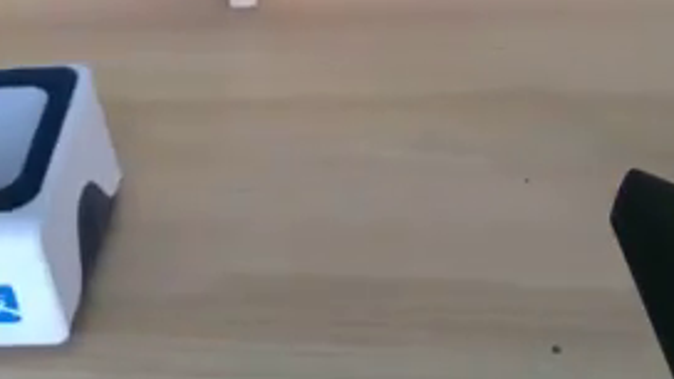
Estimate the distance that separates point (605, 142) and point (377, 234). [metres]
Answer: 0.11 m
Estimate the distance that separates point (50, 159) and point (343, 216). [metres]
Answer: 0.12 m
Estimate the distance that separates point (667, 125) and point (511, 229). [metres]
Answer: 0.10 m
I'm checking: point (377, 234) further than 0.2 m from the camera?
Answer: Yes
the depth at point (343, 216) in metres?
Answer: 0.35 m
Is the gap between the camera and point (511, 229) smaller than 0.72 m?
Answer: Yes
